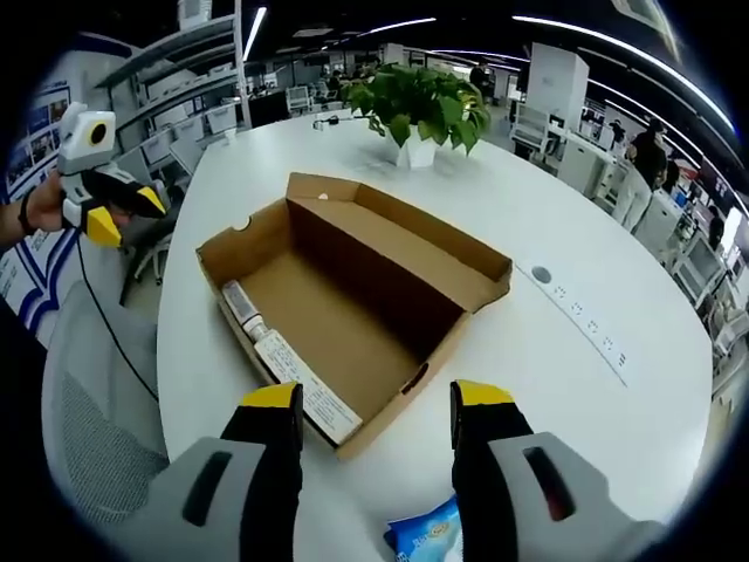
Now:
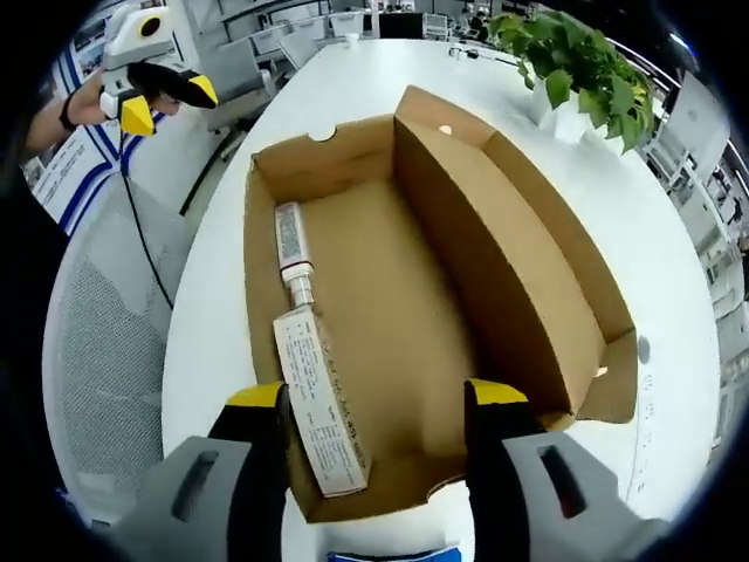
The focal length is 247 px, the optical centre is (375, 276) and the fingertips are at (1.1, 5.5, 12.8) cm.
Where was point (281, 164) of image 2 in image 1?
[219, 251]
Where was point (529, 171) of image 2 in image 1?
[394, 204]
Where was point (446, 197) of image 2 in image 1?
[340, 244]
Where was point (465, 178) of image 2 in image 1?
[349, 225]
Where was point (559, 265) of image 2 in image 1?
[442, 256]
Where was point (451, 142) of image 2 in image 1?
[330, 204]
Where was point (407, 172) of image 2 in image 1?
[306, 237]
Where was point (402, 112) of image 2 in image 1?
[291, 194]
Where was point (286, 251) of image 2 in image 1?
[240, 312]
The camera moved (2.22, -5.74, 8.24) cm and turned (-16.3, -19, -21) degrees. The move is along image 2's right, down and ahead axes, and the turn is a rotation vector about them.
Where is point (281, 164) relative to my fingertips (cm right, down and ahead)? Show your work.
In image 1: (219, 251)
Lens distortion: too large to triangulate
Estimated depth ≈ 21.8 cm
Right of the camera ≈ -9.5 cm
Down from the camera ≈ -11.3 cm
From the fingertips = (right, down, depth) − fingertips = (-9.5, -11.3, 21.8) − (1.1, 5.5, 12.8) = (-10.6, -16.8, 9.0) cm
Between the fingers? no
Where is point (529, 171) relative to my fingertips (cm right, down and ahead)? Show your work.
In image 1: (394, 204)
Lens distortion: too large to triangulate
Estimated depth ≈ 23.2 cm
Right of the camera ≈ 18.2 cm
Down from the camera ≈ -12.4 cm
From the fingertips = (right, down, depth) − fingertips = (18.2, -12.4, 23.2) − (1.1, 5.5, 12.8) = (17.1, -17.9, 10.4) cm
Between the fingers? no
